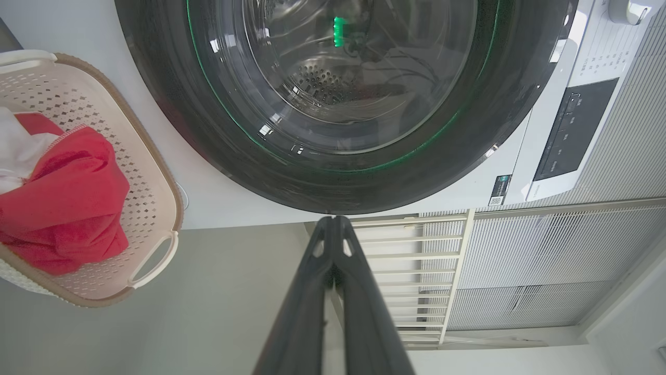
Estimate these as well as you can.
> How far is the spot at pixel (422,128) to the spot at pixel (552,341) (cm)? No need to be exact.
312 cm.
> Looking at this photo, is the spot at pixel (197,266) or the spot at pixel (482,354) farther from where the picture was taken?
The spot at pixel (482,354).
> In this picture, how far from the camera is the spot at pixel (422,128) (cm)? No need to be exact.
37 cm.
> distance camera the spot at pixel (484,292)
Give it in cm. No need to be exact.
213 cm.
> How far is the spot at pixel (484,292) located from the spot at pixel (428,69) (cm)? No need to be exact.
234 cm.
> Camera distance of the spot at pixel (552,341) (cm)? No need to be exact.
231 cm.
